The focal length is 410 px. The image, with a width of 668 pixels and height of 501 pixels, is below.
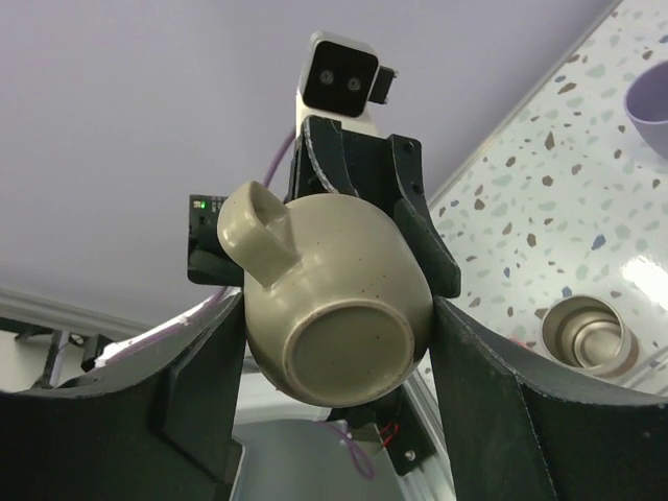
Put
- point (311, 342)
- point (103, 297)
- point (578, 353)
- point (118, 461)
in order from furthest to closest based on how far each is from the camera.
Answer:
point (103, 297), point (578, 353), point (311, 342), point (118, 461)

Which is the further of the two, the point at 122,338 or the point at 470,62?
the point at 122,338

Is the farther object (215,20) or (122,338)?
(122,338)

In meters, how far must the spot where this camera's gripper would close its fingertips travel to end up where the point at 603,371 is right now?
0.39

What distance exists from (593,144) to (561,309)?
261 millimetres

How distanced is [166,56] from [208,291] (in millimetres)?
407

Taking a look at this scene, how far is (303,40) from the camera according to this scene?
1.775 feet

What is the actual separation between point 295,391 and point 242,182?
0.56 meters

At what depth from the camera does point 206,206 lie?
29.1 centimetres

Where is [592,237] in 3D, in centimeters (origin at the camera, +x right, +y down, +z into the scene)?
(31.6, -2.5, 51.5)

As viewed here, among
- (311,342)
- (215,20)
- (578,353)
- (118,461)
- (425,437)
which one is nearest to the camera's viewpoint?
(118,461)

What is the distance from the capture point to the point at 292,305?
113mm

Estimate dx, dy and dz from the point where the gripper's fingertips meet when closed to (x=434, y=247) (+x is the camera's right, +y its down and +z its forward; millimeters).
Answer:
(42, -22, 32)

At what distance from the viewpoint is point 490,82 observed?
0.67m

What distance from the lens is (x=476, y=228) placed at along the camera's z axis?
2.121ft

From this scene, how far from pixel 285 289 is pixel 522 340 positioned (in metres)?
0.49

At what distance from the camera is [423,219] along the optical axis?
199mm

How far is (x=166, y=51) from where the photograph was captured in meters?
0.50

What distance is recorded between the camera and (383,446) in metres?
0.61

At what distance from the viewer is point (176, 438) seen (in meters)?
0.08

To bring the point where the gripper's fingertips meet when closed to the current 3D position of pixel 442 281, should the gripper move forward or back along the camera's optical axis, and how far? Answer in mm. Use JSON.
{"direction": "forward", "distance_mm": 24}

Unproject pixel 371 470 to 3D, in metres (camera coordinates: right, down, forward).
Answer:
(0.043, 0.323, 0.618)

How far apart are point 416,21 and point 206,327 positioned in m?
0.60

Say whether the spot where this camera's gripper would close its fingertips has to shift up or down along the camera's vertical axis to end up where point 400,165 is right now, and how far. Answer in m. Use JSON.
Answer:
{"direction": "up", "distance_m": 0.070}

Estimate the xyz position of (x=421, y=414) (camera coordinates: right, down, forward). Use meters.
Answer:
(0.114, 0.228, 0.591)

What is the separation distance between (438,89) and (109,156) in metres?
0.50

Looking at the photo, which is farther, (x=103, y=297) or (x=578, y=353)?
(x=103, y=297)
